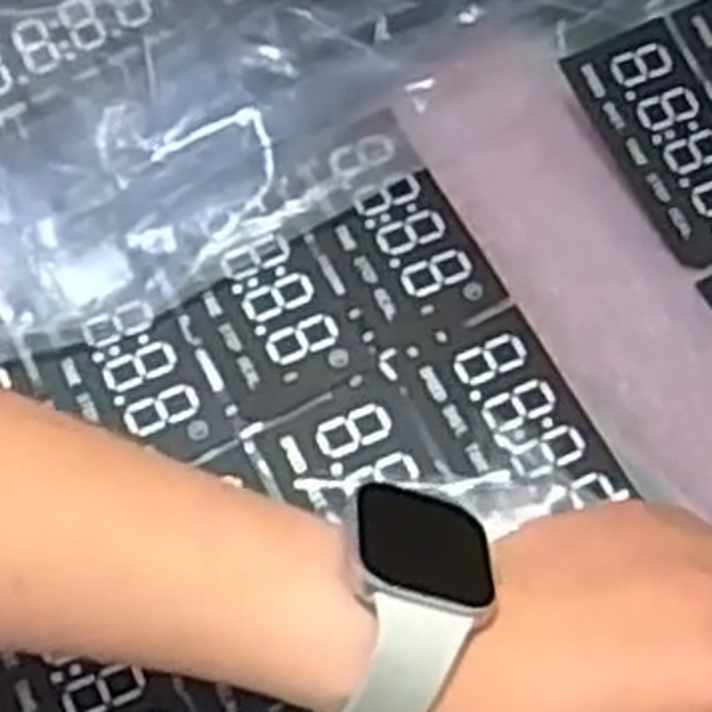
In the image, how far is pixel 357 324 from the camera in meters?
0.468

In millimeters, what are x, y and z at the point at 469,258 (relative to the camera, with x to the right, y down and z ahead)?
(40, -34, 475)

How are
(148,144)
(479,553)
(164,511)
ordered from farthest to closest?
(148,144)
(479,553)
(164,511)

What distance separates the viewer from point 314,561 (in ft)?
1.133

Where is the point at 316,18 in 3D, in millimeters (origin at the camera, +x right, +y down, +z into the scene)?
(-15, -124, 499)

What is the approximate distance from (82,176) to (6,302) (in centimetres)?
5.1

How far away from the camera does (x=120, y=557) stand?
323mm

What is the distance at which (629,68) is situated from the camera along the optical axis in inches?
19.15

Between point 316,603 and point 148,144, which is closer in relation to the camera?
point 316,603

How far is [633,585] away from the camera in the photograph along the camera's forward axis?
1.182 feet

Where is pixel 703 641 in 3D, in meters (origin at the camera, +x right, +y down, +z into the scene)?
(0.090, 0.074, 0.349)

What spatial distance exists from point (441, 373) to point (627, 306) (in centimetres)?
6.9

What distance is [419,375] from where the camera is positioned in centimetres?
45.9

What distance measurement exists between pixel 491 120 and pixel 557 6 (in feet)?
0.166

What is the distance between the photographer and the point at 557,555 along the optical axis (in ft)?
1.232

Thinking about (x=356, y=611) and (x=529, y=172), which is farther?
(x=529, y=172)

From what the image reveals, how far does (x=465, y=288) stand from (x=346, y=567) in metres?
0.150

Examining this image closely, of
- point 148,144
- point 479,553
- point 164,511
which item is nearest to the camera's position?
point 164,511

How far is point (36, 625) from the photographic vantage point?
12.90 inches

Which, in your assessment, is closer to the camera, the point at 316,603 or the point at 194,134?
the point at 316,603

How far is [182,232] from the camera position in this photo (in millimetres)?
476

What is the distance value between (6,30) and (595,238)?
0.749 feet

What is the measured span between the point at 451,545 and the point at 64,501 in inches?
4.10
